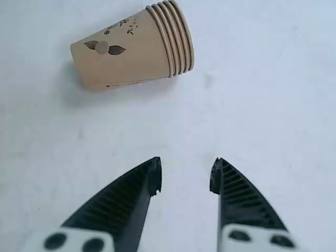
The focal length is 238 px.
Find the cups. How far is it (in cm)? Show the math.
Pixel: (134, 50)
Edge pixels: (75, 67), (189, 32)
Span in pixels = √((189 − 75)² + (67 − 32)²) = 119 px
Actual span ≈ 10.8 cm
Depth = focal length × actual span / span in pixels = 238 × 10.8 / 119 = 21.6 cm
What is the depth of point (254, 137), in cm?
29.5
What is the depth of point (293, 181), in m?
0.299
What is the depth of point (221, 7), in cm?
30.3
